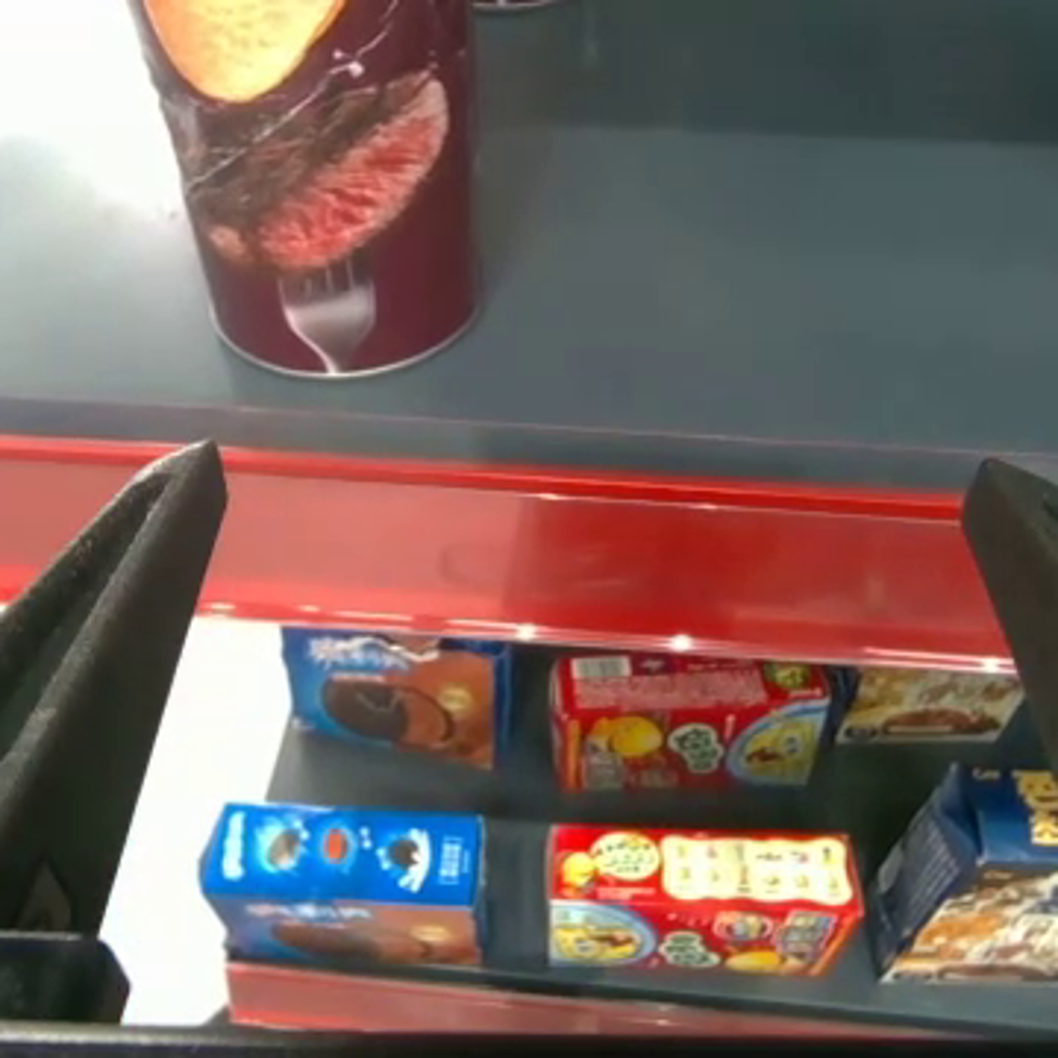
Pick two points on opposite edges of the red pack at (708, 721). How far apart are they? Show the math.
Actual span ≈ 16.2 cm
Edge pixels: (553, 721), (830, 721)
Span in pixels = 830 - 553 = 277 px
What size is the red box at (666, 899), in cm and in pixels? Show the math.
Actual span ≈ 15.5 cm
Edge pixels: (550, 896), (859, 905)
Span in pixels = sqrt((859 - 550)^2 + (905 - 896)^2) = 309 px
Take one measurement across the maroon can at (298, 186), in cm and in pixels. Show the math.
Actual span ≈ 5.9 cm
Edge pixels: (187, 189), (469, 183)
Span in pixels = sqrt((469 - 187)^2 + (189 - 183)^2) = 282 px
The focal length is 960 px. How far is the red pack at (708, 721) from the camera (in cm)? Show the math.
Depth = focal length * actual span / span in pixels = 960 * 16.2 / 277 = 56.1 cm
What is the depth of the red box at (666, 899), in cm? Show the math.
Depth = focal length * actual span / span in pixels = 960 * 15.5 / 309 = 48.2 cm
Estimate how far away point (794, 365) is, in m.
0.227
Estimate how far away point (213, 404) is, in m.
0.222
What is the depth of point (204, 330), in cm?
24.2
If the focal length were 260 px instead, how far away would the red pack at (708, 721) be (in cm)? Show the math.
Depth = focal length * actual span / span in pixels = 260 * 16.2 / 277 = 15.2 cm
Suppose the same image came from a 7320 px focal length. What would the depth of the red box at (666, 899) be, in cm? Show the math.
Depth = focal length * actual span / span in pixels = 7320 * 15.5 / 309 = 367.2 cm
